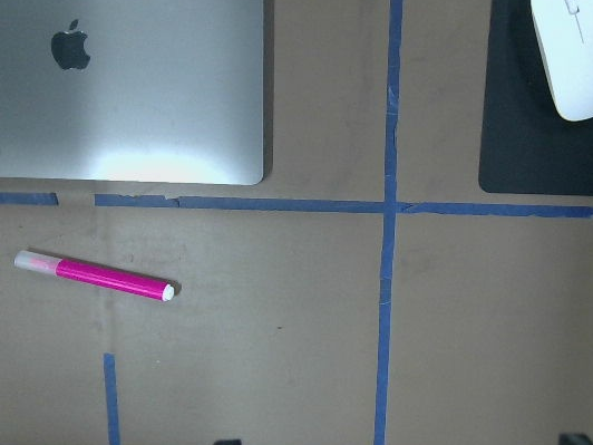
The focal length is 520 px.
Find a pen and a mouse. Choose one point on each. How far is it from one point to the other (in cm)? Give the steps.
Pen: pixel (95, 274), depth: about 43.9 cm
Mouse: pixel (576, 56), depth: about 39.6 cm
Offset in the image plane: about 42.5 cm
Depth offset = 43.9 - 39.6 = 4.3 cm
Distance = sqrt(offset in the image plane^2 + depth offset^2) = sqrt(42.5^2 + 4.3^2) = 42.7 cm
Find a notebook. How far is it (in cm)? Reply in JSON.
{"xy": [134, 106], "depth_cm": 41.6}
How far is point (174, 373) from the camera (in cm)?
46.9
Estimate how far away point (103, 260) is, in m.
0.45
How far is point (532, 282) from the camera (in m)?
0.46
